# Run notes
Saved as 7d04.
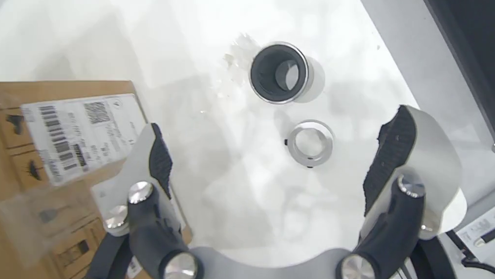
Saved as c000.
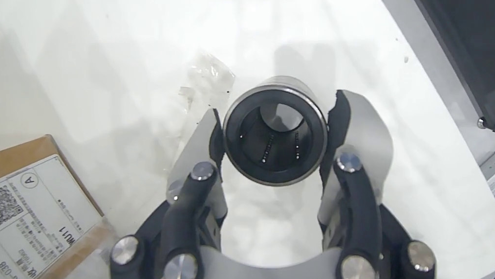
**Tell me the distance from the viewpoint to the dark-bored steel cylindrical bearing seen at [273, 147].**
12.8cm.

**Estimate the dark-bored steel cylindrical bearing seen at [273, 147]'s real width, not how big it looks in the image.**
4.8cm.

